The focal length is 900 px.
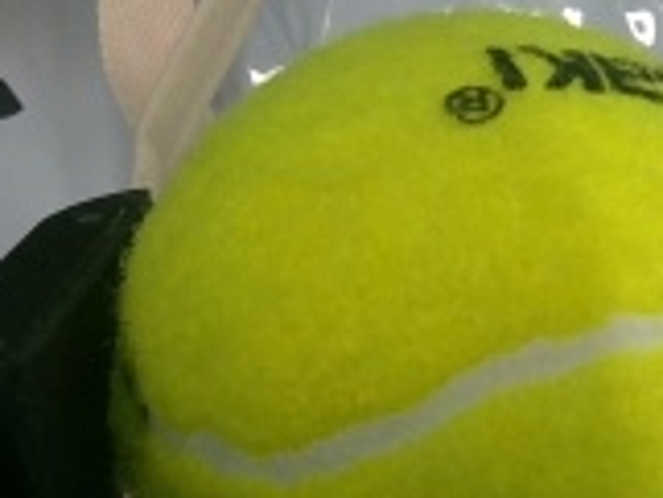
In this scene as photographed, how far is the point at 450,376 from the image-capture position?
0.063 metres

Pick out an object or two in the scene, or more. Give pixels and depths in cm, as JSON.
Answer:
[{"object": "yellow tennis ball", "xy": [479, 380], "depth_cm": 6.3}]

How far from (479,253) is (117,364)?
38mm

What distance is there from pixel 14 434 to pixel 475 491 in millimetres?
37

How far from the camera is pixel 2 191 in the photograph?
14.47 inches

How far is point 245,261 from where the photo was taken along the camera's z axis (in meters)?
0.071

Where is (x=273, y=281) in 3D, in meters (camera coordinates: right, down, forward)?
(-0.004, 0.003, 0.069)

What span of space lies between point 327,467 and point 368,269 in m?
0.015

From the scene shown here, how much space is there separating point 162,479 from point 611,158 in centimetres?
4.5

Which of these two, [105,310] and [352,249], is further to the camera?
[105,310]

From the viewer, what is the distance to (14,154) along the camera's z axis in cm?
36.9

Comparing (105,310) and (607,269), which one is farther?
(105,310)

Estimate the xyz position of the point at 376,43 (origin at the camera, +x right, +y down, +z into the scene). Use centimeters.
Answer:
(0.5, -2.0, 8.6)

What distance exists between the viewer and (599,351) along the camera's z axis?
63 mm

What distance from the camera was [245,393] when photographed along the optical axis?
6.9 centimetres

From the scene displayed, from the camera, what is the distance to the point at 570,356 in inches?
2.46

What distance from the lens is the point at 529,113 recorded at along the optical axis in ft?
0.238
